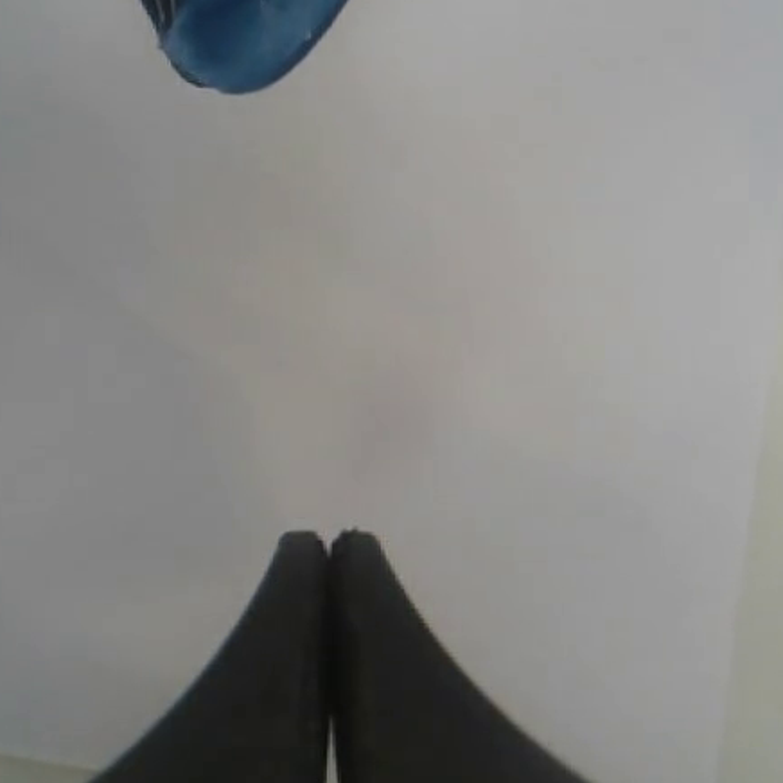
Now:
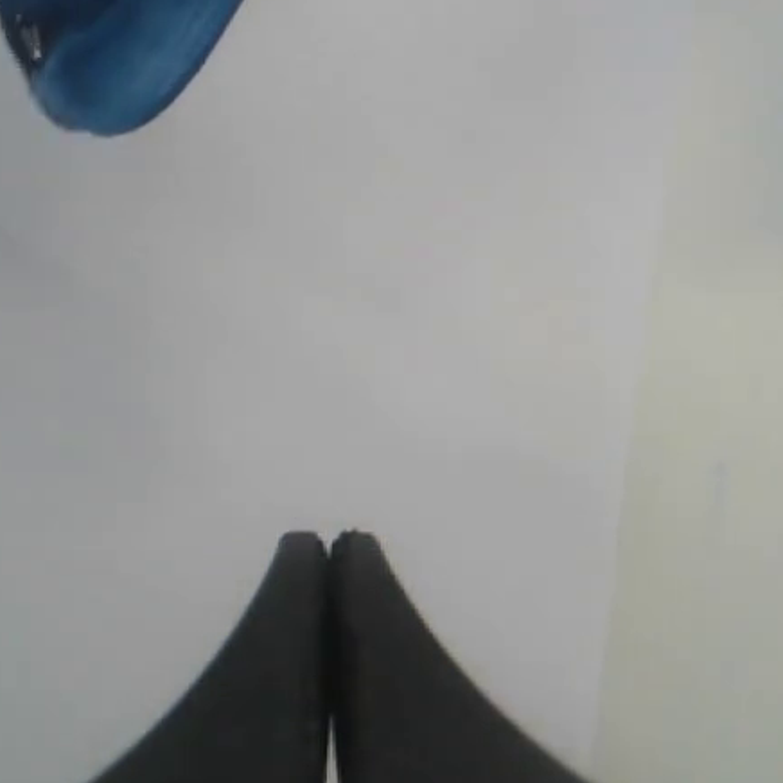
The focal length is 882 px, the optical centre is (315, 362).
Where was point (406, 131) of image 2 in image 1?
[549, 92]
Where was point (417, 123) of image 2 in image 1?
[560, 83]
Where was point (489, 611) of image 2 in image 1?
[618, 607]
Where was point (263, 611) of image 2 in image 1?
on the gripper
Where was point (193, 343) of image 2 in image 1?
[322, 303]
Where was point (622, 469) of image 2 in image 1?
[763, 465]
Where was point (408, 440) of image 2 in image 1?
[539, 419]
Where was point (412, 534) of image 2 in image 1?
[540, 518]
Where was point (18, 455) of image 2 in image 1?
[146, 407]
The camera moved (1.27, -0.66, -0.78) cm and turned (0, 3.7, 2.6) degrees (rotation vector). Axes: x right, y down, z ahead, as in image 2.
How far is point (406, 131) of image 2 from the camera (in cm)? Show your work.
In image 1: (549, 92)
Lens distortion: small
Corrected for the turn = (549, 92) rotated by (0, -3.7, -2.6) degrees = (477, 87)
Disparity in x = 477 - 406 = 71 px
Pixels from centre = 477 - 315 = 162 px
Depth = (focal length × move right - pixels from centre × move ahead) / disparity = (882 × 1.27 - 162 × (-0.78)) / 71 = (1120.14 - (-126.36)) / 71 = 1246.5 / 71 = 17.6 cm
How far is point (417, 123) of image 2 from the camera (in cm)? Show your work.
In image 1: (560, 83)
Lens distortion: small
Corrected for the turn = (560, 83) rotated by (0, -3.7, -2.6) degrees = (487, 78)
Disparity in x = 487 - 417 = 70 px
Pixels from centre = 487 - 315 = 172 px
Depth = (focal length × move right - pixels from centre × move ahead) / disparity = (882 × 1.27 - 172 × (-0.78)) / 70 = (1120.14 - (-134.16)) / 70 = 1254.3 / 70 = 17.9 cm
